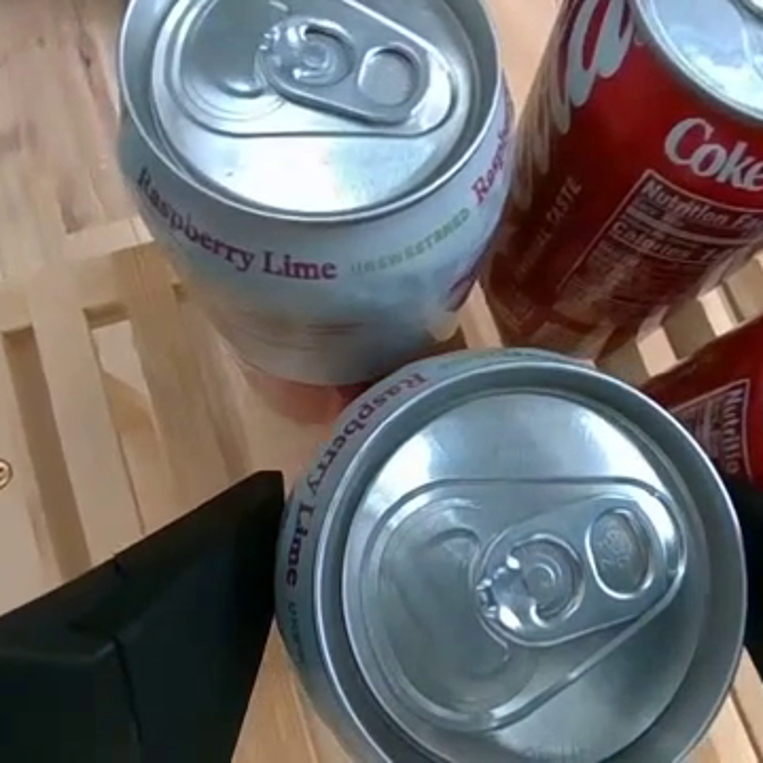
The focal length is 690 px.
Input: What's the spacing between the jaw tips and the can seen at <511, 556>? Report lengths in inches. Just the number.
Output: 1.0
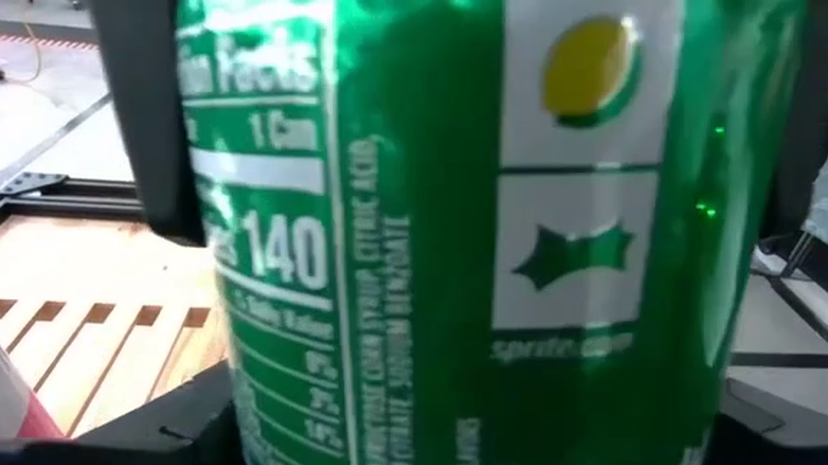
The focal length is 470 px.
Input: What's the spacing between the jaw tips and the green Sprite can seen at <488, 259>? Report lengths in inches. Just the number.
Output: 2.6
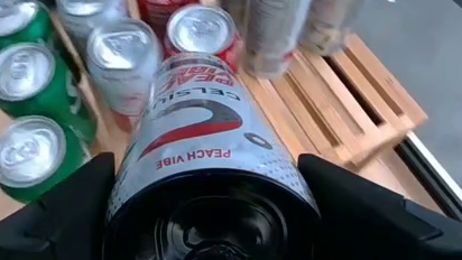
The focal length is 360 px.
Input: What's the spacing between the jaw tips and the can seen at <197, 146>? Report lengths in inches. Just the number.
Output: 1.0
